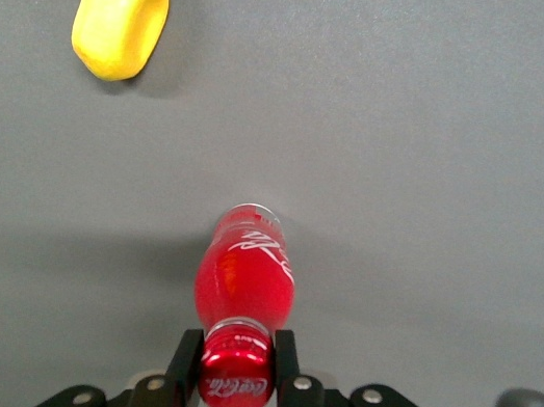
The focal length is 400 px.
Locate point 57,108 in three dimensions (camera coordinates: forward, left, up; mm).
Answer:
(285, 155, 69)

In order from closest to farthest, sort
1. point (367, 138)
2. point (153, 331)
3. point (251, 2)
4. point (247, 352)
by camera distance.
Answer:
1. point (247, 352)
2. point (251, 2)
3. point (367, 138)
4. point (153, 331)

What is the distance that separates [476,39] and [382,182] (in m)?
0.119

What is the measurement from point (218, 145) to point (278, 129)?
0.045 meters

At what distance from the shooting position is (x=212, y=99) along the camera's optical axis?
0.948ft

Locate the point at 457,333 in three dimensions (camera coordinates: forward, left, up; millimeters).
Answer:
(333, -153, -109)

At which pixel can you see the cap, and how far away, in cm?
[235,380], 12.8 cm

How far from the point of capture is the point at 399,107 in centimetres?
29.6

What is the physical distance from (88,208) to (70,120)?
0.065 metres

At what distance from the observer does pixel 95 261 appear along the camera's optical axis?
1.007 ft

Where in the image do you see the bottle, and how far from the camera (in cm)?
(244, 276), 17.6 cm

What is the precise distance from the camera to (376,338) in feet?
1.083

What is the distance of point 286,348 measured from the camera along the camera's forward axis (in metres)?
0.130

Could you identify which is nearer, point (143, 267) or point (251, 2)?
point (251, 2)

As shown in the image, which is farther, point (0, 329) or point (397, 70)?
point (0, 329)

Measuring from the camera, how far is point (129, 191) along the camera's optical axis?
298mm

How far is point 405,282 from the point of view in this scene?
32.2 cm

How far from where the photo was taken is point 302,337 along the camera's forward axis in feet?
1.073

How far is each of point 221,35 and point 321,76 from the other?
0.250ft
